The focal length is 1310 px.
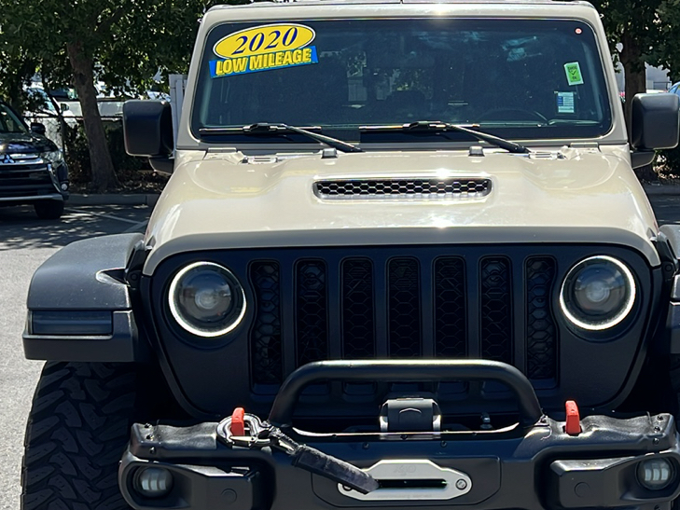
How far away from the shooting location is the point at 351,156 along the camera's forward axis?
4.40m

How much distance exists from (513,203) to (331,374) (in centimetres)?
83

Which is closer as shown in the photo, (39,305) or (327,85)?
(39,305)

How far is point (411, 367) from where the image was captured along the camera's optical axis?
3.16 meters

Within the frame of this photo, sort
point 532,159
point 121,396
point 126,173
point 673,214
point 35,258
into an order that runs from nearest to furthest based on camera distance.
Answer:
1. point 121,396
2. point 532,159
3. point 35,258
4. point 673,214
5. point 126,173

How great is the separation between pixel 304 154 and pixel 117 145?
672 inches

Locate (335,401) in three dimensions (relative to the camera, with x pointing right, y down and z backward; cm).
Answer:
(-1, 39, -350)

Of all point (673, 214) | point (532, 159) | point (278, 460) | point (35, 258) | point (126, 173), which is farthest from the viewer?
point (126, 173)

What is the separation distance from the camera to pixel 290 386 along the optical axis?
10.5 ft

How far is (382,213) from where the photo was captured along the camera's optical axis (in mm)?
3591

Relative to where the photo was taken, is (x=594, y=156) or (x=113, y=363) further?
(x=594, y=156)

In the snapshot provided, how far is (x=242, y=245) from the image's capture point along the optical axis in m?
3.45

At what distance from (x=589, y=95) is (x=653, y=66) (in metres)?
14.6

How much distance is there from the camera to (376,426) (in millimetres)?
3393

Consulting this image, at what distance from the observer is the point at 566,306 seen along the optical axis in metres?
3.45

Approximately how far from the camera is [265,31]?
4971mm

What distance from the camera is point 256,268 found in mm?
3507

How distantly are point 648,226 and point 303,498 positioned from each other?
1.25m

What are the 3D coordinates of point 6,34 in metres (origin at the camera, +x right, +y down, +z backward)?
(-4.29, -2.84, -17.44)

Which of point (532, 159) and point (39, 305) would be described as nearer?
point (39, 305)

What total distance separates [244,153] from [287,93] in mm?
339

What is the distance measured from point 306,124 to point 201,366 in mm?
1473

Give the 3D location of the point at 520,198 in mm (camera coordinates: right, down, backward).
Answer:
(516, -163, -3727)
